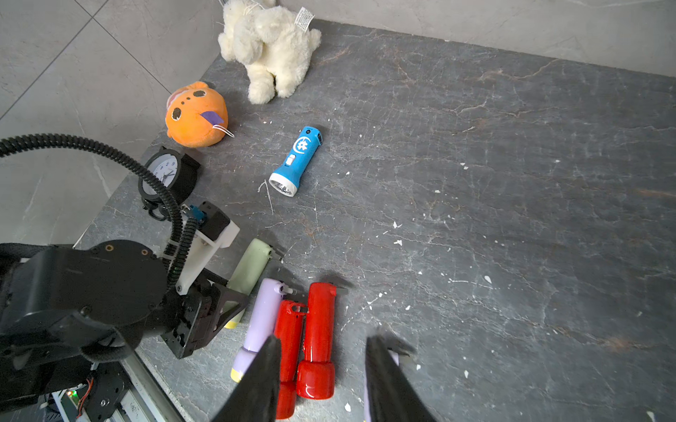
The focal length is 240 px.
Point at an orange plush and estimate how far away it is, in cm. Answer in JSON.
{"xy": [195, 119], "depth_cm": 42.1}
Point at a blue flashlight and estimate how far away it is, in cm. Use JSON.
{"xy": [285, 179], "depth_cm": 36.6}
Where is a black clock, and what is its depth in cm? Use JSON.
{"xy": [172, 166], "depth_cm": 46.4}
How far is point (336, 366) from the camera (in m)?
0.306
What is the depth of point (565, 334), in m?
0.254
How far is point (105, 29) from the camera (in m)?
0.490
